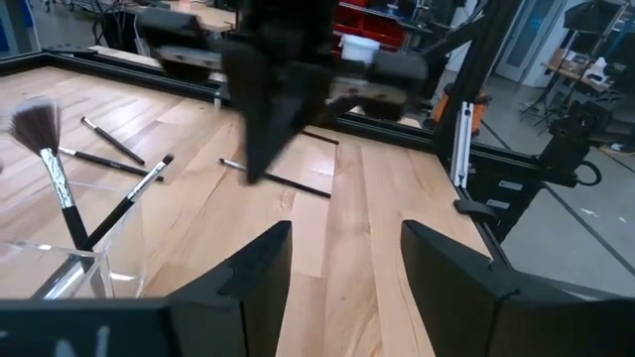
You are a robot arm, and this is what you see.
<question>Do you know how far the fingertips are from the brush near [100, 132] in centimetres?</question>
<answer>43</answer>
